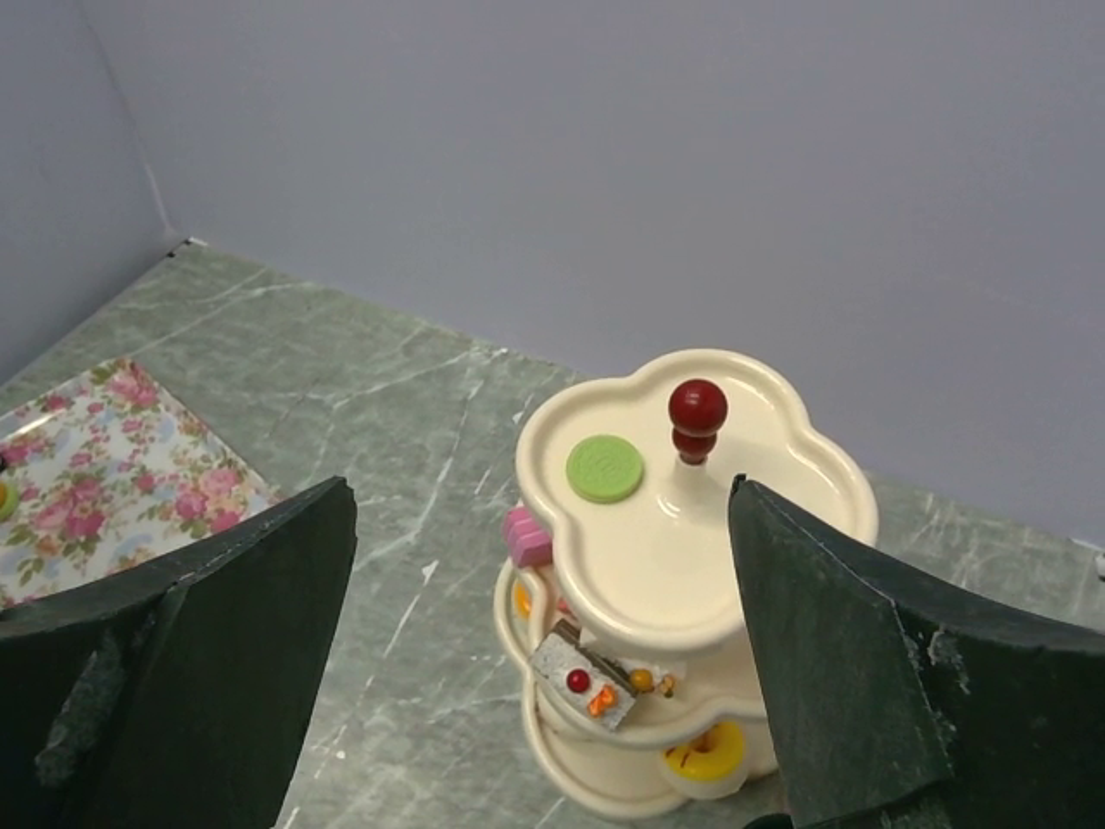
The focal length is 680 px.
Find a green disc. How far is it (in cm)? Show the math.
Position in the image: (605, 461)
Edges: (567, 469), (643, 469)
Size in pixels = 643 - 567 = 76 px
Physical size ≈ 4.4 cm
Depth = focal length × physical size / size in pixels = 680 × 4.4 / 76 = 39.4 cm
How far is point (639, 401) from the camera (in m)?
0.43
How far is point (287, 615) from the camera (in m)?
0.11
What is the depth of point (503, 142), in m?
0.63
